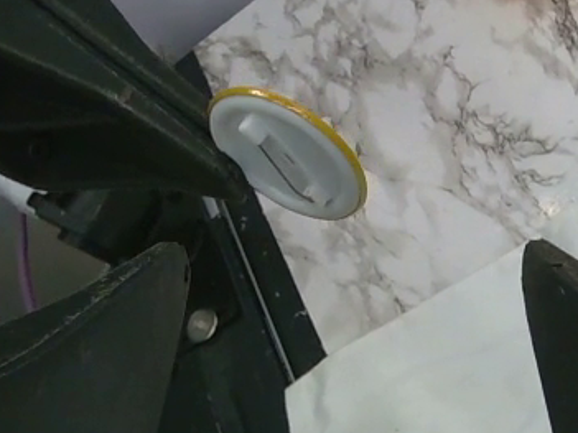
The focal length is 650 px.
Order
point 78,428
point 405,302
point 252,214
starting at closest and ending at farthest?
1. point 78,428
2. point 405,302
3. point 252,214

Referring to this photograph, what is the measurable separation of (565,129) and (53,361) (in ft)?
1.451

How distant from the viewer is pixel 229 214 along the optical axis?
61.0cm

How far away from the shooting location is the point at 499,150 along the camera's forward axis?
0.481 metres

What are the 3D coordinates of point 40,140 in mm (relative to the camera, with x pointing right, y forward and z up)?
(-73, 202, 23)

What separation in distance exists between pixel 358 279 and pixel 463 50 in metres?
0.220

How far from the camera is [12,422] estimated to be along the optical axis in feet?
0.280

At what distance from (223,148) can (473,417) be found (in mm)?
312

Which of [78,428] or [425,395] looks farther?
[425,395]

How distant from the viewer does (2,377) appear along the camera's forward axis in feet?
0.275

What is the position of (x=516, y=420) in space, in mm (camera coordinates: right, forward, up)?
(140, 393, -127)

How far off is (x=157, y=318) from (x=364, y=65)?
1.644 feet

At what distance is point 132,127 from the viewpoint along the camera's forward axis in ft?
0.561

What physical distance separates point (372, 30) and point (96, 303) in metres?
0.549

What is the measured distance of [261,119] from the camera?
5.78 inches

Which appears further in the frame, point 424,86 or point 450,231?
point 424,86

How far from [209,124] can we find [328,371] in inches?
13.51

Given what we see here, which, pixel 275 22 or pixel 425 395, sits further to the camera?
pixel 275 22

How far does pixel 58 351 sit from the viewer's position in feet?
0.315

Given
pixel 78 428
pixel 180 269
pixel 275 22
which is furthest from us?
pixel 275 22

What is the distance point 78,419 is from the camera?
0.335 feet

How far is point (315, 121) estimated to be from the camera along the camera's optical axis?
13.9 cm

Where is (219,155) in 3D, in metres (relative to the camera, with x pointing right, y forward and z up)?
(-0.017, 0.168, 0.016)
